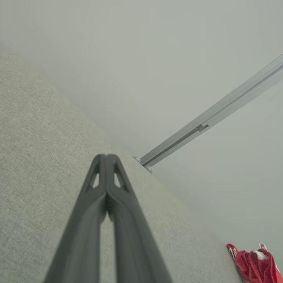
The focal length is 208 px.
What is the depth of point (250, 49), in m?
0.580
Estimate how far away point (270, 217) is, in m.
0.862
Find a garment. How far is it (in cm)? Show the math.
Pixel: (260, 274)
Endpoints: (244, 281), (277, 267)
Size in the image = √((277 - 244)² + (281 - 267)²) = 36 px
True size ≈ 7.8 cm
Distance = focal length · true size / size in the image = 208 · 7.8 / 36 = 45.1 cm
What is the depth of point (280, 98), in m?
0.636
